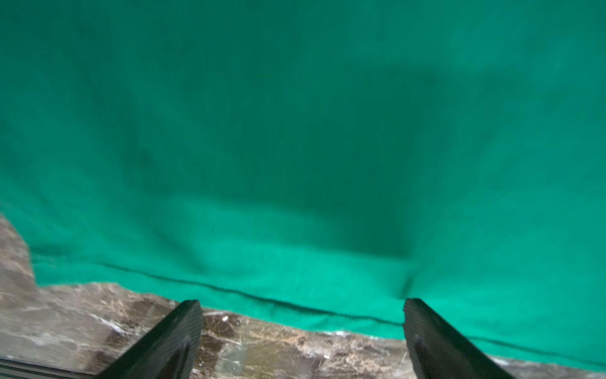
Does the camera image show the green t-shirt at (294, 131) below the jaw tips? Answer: no
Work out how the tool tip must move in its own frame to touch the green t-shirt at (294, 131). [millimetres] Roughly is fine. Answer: 2 millimetres left / 73 millimetres up / 6 millimetres forward
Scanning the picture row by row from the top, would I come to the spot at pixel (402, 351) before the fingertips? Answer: no
